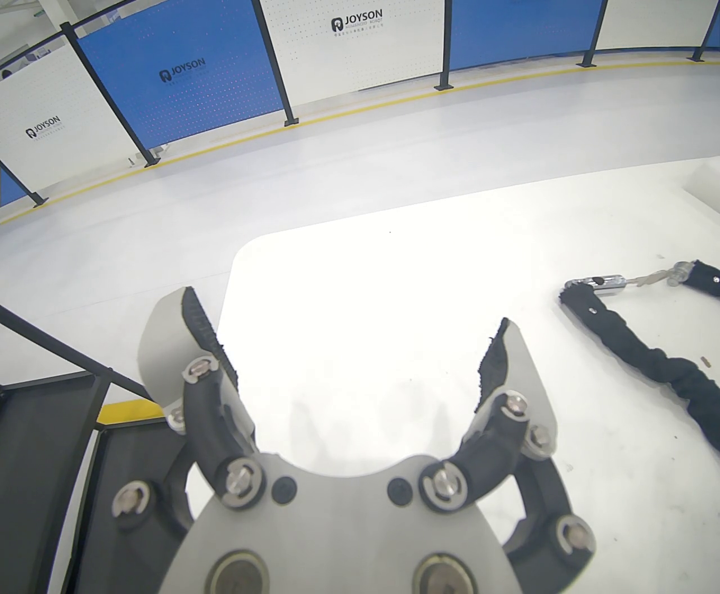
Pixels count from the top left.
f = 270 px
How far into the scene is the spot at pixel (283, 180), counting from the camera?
179.0 centimeters
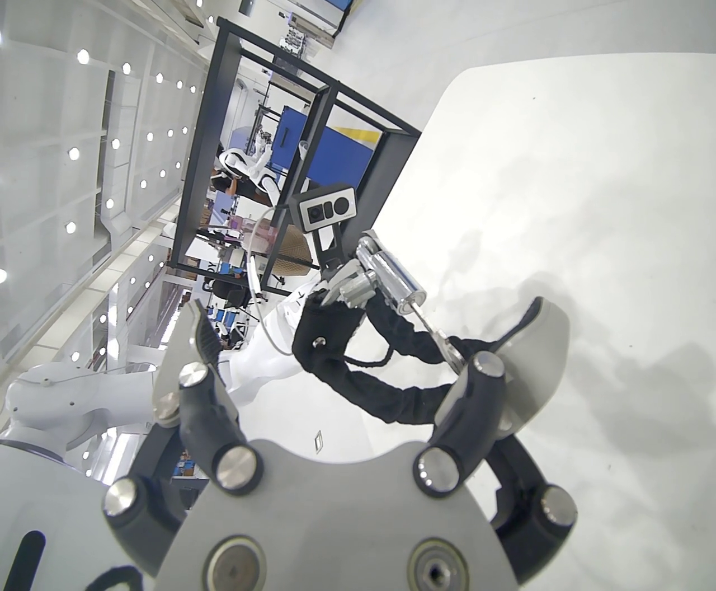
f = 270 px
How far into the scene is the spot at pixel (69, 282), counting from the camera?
375.9 centimeters
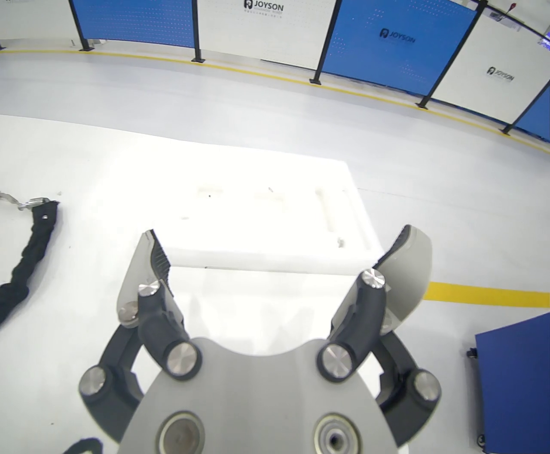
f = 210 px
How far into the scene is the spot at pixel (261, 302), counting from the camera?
23.2 centimeters
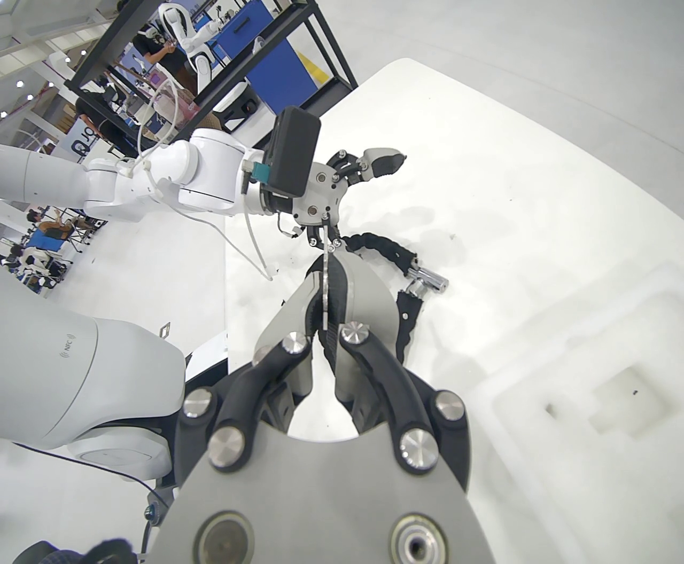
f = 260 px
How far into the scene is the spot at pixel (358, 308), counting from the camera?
10.3 centimeters
